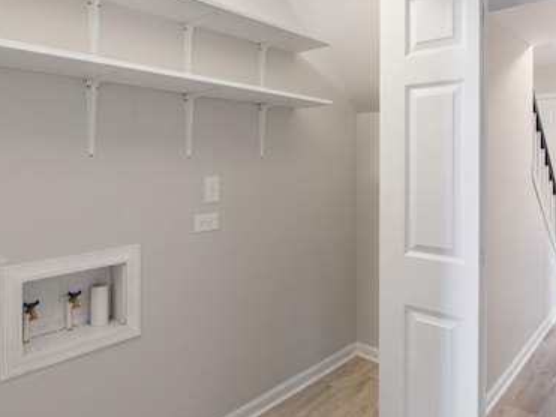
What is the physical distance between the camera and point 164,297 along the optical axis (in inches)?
80.5

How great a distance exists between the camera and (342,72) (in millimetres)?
2493

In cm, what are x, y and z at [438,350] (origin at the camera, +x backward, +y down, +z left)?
(-146, 50, -58)

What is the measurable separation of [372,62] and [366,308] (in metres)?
1.66

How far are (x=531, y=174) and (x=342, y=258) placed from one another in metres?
1.44

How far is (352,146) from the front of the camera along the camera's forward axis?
2.80m

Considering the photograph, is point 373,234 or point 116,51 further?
point 373,234

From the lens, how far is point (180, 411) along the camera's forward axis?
2137 mm

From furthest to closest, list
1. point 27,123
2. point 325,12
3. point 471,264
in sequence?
point 325,12
point 27,123
point 471,264

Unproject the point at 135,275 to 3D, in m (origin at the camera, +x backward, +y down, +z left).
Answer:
(-1.94, 0.27, 0.57)

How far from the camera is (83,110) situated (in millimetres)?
1747

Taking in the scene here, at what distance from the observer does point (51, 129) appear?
1691 millimetres

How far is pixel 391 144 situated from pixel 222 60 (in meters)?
1.01

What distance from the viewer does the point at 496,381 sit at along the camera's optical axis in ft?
7.65

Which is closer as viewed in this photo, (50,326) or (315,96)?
(50,326)

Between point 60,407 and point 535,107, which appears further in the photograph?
point 535,107

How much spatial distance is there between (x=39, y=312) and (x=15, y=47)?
1014 mm

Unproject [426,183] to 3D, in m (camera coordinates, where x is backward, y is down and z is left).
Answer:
(-1.44, -0.09, -0.54)

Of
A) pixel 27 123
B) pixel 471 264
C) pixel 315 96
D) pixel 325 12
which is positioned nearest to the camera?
pixel 471 264

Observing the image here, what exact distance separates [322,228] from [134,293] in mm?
1183

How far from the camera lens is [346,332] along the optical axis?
2.93 m

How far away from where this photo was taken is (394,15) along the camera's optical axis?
1.47 metres

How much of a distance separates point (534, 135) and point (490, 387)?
72.5 inches
